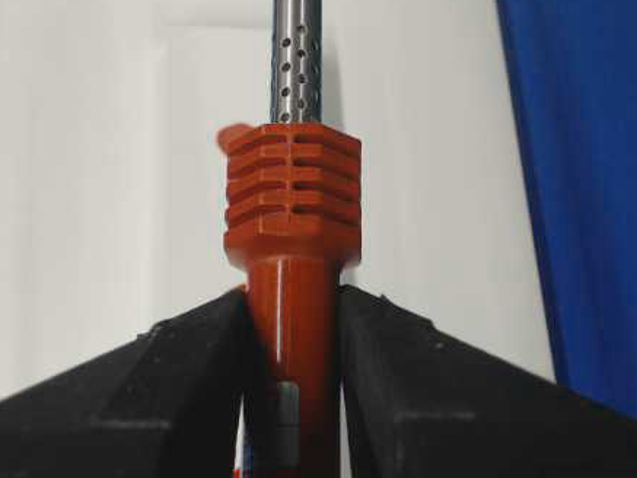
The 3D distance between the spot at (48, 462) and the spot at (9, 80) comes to 12 inches.
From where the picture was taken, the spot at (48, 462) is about 3 inches away.
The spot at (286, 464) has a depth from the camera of 6 inches.
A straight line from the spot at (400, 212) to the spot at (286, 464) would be 9 inches long.
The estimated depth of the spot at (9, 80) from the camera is 14 inches.
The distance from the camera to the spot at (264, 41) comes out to 14 inches.
